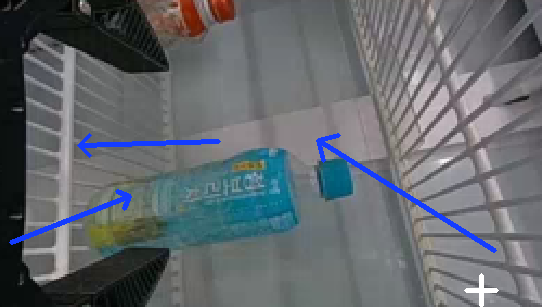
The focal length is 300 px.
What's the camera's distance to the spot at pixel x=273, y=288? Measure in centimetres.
35.6 centimeters from the camera.
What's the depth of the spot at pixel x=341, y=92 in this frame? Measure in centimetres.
40.1 centimeters from the camera.
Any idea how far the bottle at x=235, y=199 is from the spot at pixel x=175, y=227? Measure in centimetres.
I'd say 5.0 centimeters.
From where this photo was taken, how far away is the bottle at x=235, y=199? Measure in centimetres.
Its depth is about 21.4 centimeters.
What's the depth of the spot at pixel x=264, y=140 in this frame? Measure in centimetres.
Close to 39.5 centimeters.
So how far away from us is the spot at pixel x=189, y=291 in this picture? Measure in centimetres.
36.8 centimeters or so.
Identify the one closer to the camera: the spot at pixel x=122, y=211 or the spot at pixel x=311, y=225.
The spot at pixel x=122, y=211 is closest.
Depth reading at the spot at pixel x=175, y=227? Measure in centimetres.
The camera is 22.2 centimeters from the spot at pixel x=175, y=227.
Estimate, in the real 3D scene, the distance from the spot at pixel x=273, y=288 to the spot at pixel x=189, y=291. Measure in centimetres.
Estimated: 10.3 centimeters.
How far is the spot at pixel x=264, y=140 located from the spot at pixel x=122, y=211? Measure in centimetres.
Roughly 20.4 centimeters.
